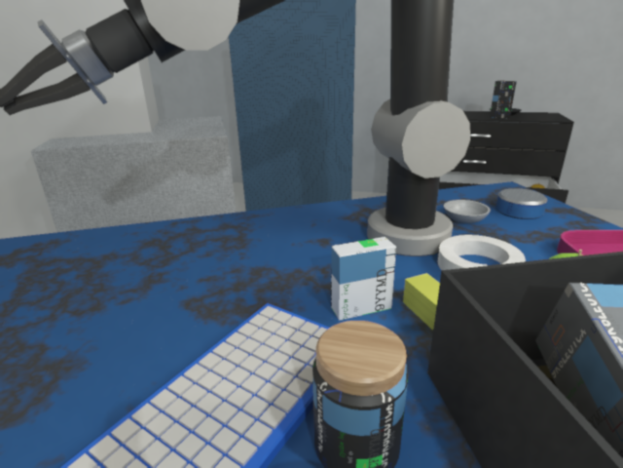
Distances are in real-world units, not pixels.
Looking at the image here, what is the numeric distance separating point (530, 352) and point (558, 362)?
3.28 inches

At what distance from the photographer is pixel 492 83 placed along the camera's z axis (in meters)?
2.50

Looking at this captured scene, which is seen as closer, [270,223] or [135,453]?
[135,453]

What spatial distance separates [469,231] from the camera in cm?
69.9

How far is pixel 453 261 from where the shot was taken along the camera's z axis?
0.56m

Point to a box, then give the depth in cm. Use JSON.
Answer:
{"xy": [362, 277], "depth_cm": 46.4}

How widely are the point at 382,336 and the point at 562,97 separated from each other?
2.75m

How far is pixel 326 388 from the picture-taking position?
27.2cm

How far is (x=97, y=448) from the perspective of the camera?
31.4 centimetres

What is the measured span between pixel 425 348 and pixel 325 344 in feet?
0.63

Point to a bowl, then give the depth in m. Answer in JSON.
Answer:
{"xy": [466, 209], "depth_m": 0.764}

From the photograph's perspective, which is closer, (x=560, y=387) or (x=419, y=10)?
(x=560, y=387)

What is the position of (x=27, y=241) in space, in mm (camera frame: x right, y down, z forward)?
(-504, 13, 703)

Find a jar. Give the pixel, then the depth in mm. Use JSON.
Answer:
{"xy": [359, 396], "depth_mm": 263}

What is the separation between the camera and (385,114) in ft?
1.98

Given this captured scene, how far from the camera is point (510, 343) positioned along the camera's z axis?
0.26m

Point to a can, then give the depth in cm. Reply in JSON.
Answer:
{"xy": [521, 204], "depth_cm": 72.8}

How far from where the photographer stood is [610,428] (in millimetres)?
262

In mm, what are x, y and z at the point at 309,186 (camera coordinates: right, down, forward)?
(-12, -233, 1951)

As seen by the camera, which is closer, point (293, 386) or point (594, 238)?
point (293, 386)

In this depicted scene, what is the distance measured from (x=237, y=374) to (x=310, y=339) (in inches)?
3.36
